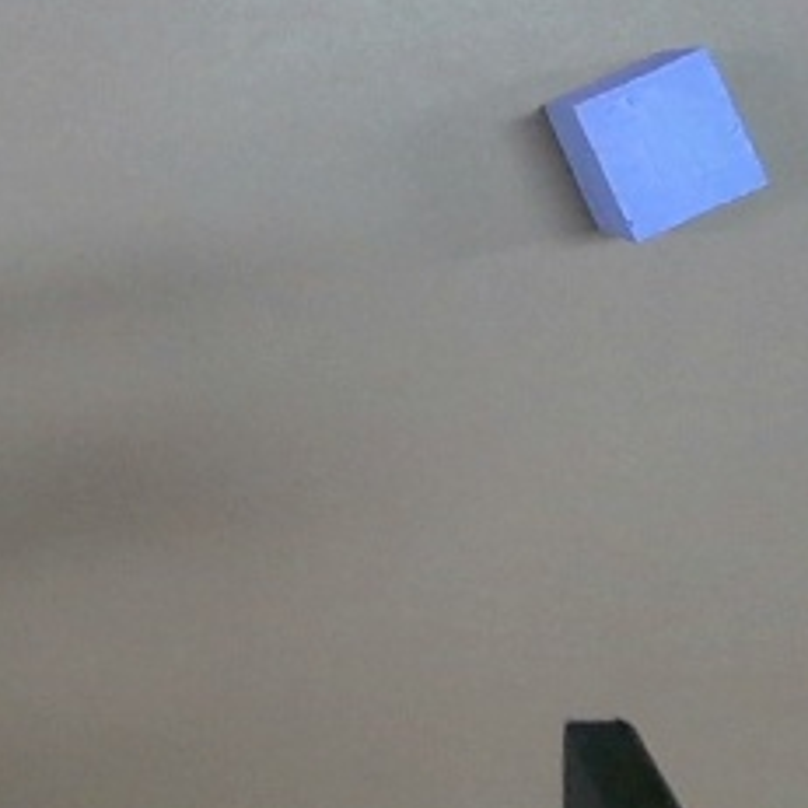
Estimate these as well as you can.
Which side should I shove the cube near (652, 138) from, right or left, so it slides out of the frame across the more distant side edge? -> Right.
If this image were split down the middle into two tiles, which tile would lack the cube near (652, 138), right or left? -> Left.
